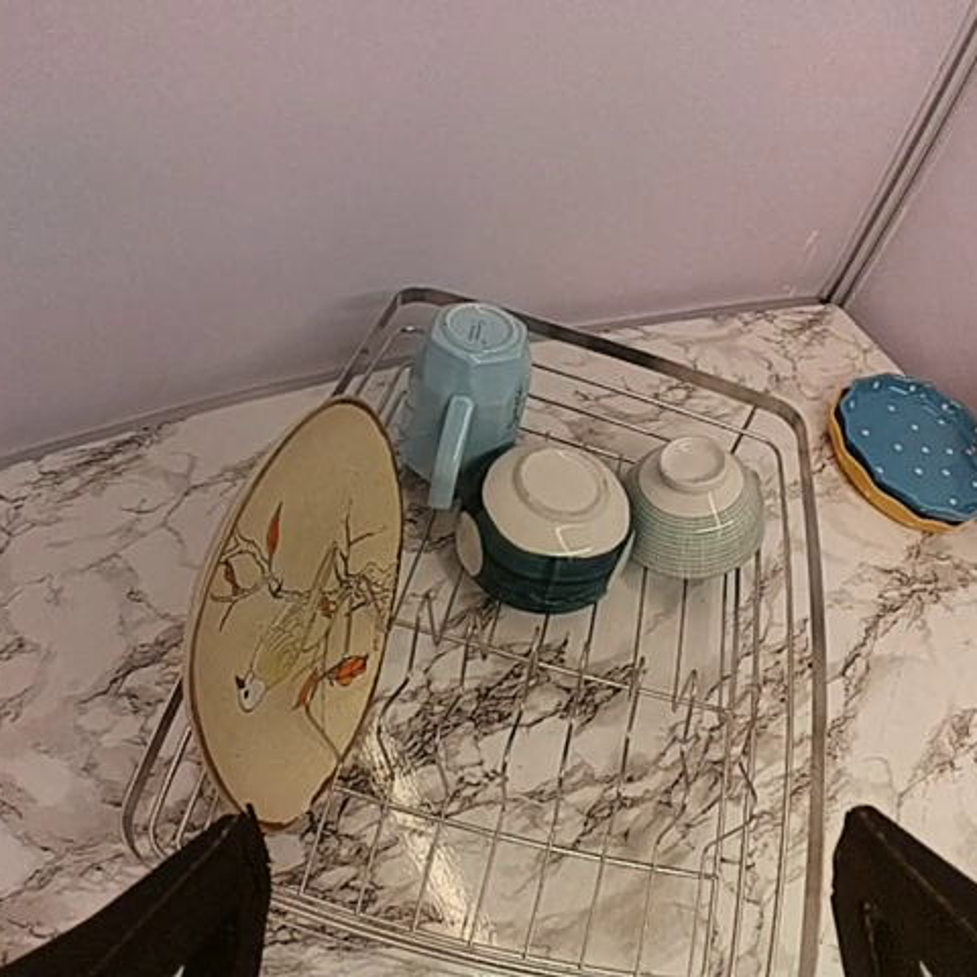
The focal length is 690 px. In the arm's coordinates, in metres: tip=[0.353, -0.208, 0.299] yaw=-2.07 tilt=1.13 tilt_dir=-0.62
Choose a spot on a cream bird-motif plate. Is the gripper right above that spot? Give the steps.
Cream bird-motif plate: pixel (292, 609)
Spot straight below the gripper: (425, 938)
Gap right in the picture: about -0.077 m
Gap up in the picture: about 0.133 m
Picture right, in the arm's axes = (cos(yaw), sin(yaw)) = (cos(-2.07), sin(-2.07)) = (-0.479, -0.878)
Picture up, in the arm's axes = (-sin(yaw), cos(yaw)) = (0.878, -0.479)
Move = gap right * picture right + gap up * picture up = -0.077 * (-0.479, -0.878) + 0.133 * (0.878, -0.479) = (0.154, 0.004) m
Target = tip + move = (0.353, -0.208) + (0.154, 0.004) = (0.507, -0.204) m
Length of the move = sqrt(0.154^2 + 0.004^2) = 0.154 m
Lined up (within 0.02 m)? 0.154 >= 0.02, so no
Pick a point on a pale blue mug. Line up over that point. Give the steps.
Pale blue mug: pixel (469, 387)
Spot straight below the gripper: (425, 938)
Gap right in the picture: about -0.006 m (measured in the arm's xy plane; from this camera angle, the point appears right of the landing spot)
Gap up in the picture: about 0.291 m
Picture right, in the arm's axes = (cos(yaw), sin(yaw)) = (cos(-2.07), sin(-2.07)) = (-0.479, -0.878)
Picture up, in the arm's axes = (-sin(yaw), cos(yaw)) = (0.878, -0.479)
Move = gap right * picture right + gap up * picture up = -0.006 * (-0.479, -0.878) + 0.291 * (0.878, -0.479) = (0.258, -0.134) m
Target = tip + move = (0.353, -0.208) + (0.258, -0.134) = (0.611, -0.342) m
Length of the move = sqrt(0.258^2 + (-0.134)^2) = 0.291 m
Already lined up (within 0.02 m)? 0.291 >= 0.02, so no
